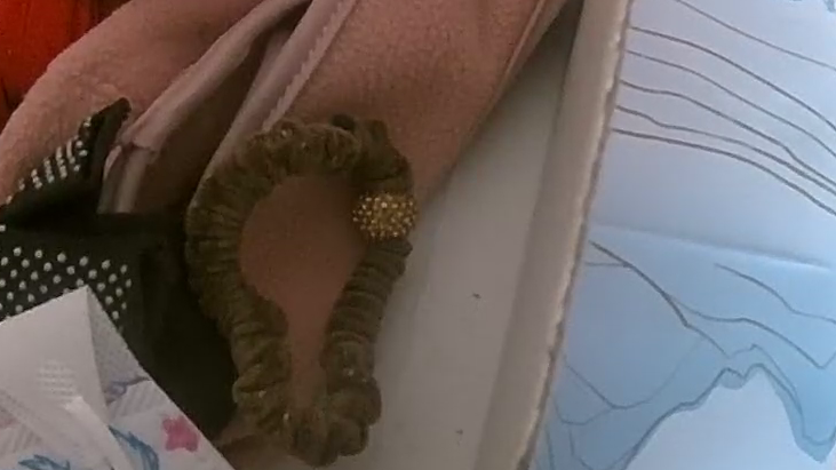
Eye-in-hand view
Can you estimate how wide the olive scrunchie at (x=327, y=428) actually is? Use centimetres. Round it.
Probably around 4 centimetres.
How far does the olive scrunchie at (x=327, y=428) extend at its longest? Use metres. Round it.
0.06 metres.
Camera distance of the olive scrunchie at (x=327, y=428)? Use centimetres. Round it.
Around 18 centimetres.
